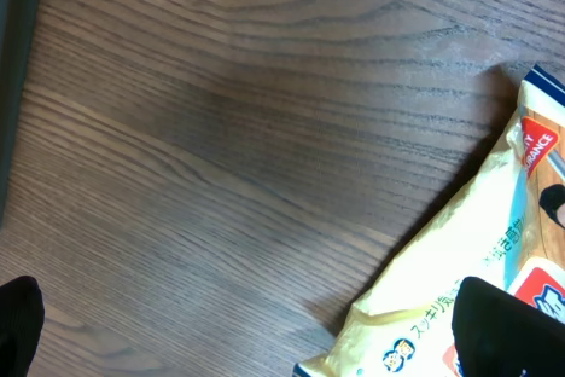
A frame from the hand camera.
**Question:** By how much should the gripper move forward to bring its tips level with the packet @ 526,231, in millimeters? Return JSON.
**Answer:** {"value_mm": 89}

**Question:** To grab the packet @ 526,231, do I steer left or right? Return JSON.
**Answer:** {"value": "right"}

